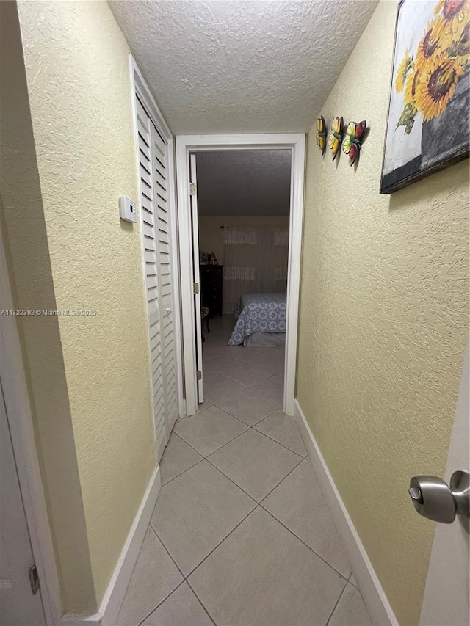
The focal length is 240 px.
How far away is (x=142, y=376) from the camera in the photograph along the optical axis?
1.12 meters

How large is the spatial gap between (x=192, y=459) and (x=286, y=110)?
2.18 metres

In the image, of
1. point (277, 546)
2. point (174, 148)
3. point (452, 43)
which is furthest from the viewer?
point (174, 148)

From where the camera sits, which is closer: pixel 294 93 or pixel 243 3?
pixel 243 3

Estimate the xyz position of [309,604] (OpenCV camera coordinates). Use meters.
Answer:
(0.27, 1.07, 0.87)

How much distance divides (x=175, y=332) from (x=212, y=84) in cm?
145

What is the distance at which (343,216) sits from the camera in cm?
111

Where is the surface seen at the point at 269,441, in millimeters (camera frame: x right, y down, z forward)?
(242, 910, 1677)

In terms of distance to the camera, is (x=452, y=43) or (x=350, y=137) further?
(x=350, y=137)

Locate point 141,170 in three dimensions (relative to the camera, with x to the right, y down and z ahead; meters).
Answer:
(-0.46, -0.70, 1.16)

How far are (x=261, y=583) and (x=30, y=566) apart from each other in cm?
80

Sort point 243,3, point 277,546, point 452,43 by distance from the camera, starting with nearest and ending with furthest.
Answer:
point 452,43 < point 243,3 < point 277,546

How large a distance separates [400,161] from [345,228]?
16.0 inches

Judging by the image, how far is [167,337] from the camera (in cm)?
163

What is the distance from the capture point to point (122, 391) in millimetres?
919

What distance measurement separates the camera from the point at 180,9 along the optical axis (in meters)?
0.82

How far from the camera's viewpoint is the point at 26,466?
2.11 feet

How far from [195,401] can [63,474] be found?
4.41 feet

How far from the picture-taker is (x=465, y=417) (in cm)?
39

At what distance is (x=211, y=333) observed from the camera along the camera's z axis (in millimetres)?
4270

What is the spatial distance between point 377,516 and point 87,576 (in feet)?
3.14

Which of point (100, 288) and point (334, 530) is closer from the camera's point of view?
point (100, 288)

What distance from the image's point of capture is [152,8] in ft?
2.70
